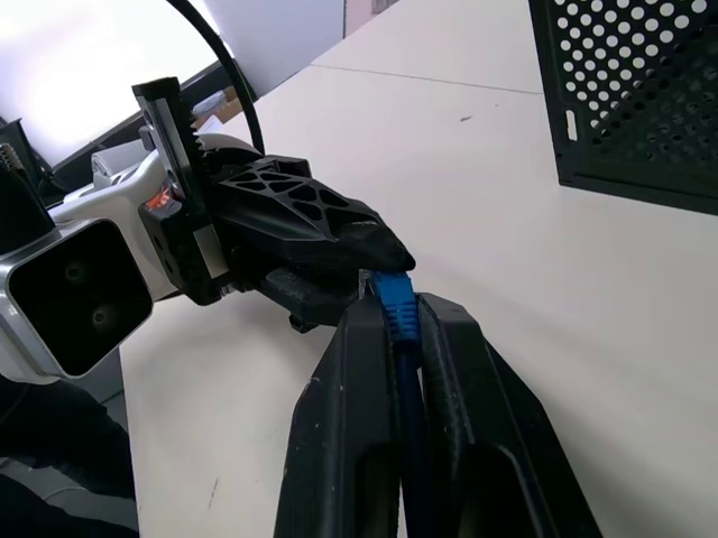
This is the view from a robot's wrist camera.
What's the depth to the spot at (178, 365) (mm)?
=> Around 296 millimetres.
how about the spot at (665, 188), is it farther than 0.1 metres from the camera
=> yes
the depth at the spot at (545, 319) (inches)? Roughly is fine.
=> 8 inches from the camera.
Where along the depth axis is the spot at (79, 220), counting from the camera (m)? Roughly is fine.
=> Estimated at 0.15 metres.
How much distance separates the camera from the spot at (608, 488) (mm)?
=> 151 millimetres.
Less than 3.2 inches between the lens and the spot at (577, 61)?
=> no
